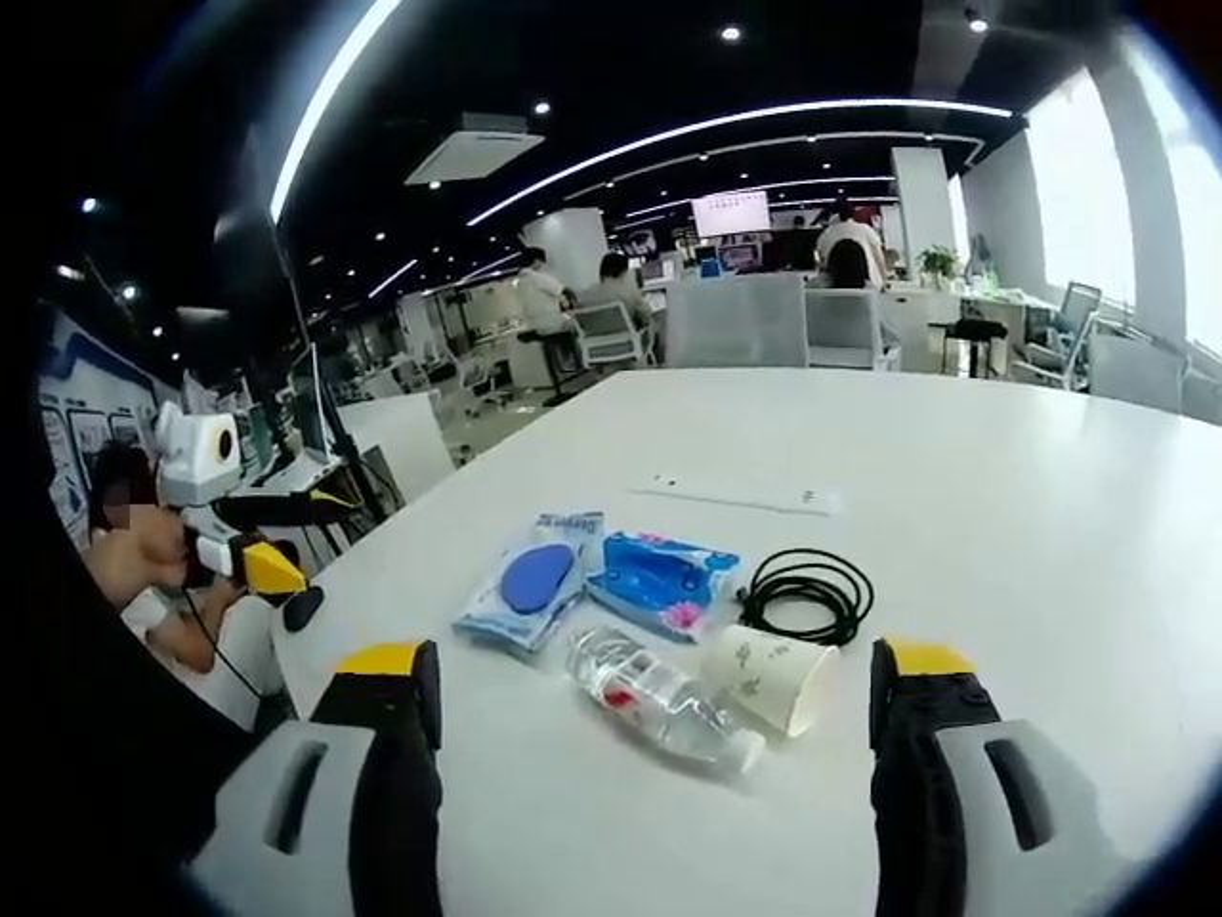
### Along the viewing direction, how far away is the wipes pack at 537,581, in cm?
45 cm.

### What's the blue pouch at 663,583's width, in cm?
9 cm.

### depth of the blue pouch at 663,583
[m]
0.40 m.

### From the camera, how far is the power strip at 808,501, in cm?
50 cm.

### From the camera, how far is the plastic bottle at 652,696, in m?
0.25 m.

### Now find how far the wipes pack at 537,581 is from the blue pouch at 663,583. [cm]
16 cm.

